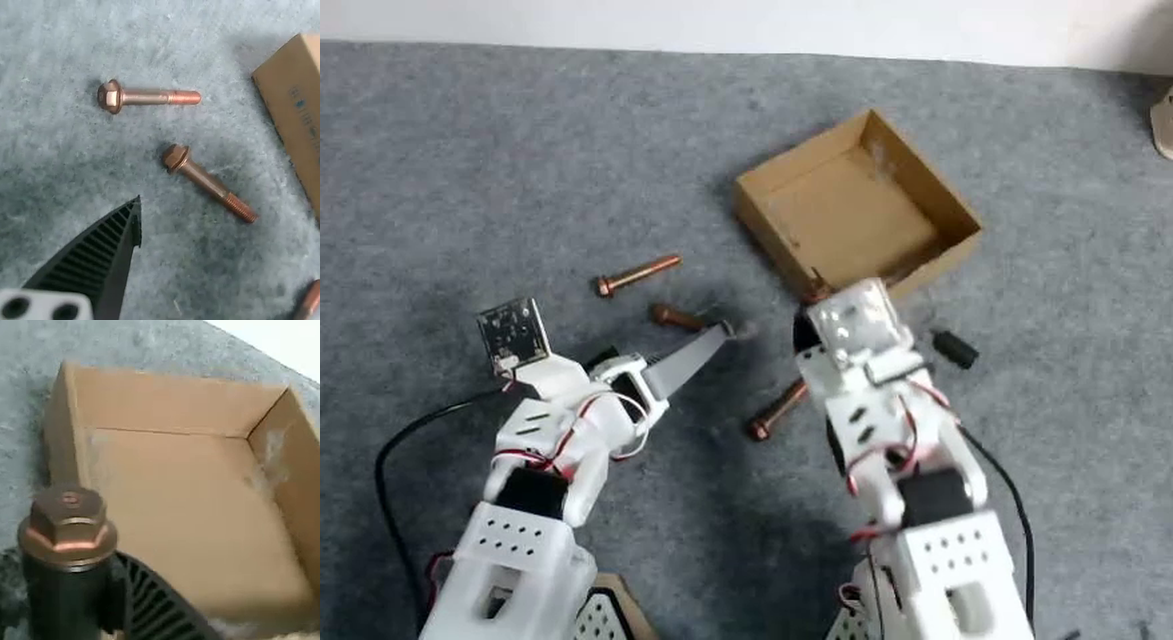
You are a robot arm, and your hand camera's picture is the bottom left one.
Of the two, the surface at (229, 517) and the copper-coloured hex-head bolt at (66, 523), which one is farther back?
surface at (229, 517)
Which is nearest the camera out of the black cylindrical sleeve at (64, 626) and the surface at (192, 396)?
black cylindrical sleeve at (64, 626)
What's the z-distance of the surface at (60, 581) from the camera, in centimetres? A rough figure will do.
11
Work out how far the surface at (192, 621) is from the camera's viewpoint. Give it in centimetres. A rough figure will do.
10
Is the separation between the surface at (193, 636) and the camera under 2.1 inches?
Nope.
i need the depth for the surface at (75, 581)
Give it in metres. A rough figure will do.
0.11
